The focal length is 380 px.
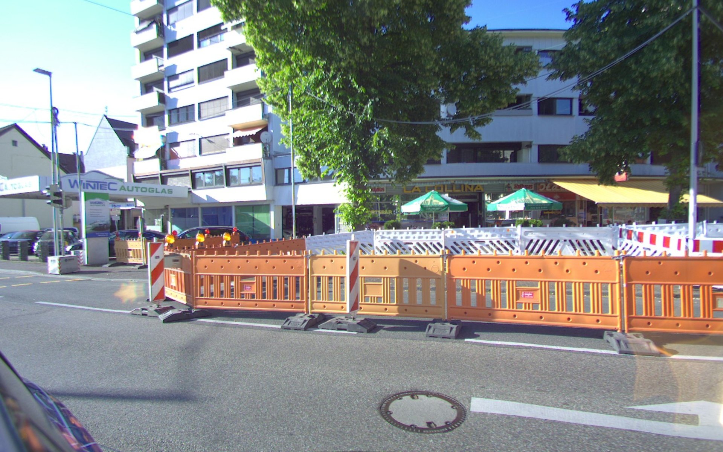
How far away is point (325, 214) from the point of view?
35594mm

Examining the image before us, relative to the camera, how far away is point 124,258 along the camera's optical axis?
15670 mm

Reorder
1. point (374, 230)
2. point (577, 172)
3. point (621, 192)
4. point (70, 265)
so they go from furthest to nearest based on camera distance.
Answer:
point (577, 172) → point (621, 192) → point (70, 265) → point (374, 230)

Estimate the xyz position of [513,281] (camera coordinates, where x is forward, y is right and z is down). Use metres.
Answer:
(5.12, 2.15, 0.75)

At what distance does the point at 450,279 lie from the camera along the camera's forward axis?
535cm

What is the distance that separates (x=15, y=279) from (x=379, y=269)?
1422 cm

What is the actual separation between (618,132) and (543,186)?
34.6 feet

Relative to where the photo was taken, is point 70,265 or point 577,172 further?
point 577,172

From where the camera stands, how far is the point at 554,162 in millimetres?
21568

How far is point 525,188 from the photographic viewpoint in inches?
840

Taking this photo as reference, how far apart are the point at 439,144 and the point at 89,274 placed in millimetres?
13495

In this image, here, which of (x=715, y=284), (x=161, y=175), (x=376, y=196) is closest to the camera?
(x=715, y=284)

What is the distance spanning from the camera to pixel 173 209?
30.6 metres

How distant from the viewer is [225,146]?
90.4ft

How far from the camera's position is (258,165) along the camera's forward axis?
2504 centimetres

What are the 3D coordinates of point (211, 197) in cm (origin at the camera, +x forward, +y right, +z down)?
(2737, -1055, -190)

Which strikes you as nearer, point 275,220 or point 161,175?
point 275,220

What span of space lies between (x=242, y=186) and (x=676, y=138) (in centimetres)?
2290

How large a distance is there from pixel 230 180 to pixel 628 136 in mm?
23327

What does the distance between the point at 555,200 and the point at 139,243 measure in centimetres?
1815

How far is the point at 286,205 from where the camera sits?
2492cm

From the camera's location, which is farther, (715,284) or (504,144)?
(504,144)

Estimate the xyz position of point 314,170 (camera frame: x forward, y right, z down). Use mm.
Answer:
(14158, -1555, -2004)
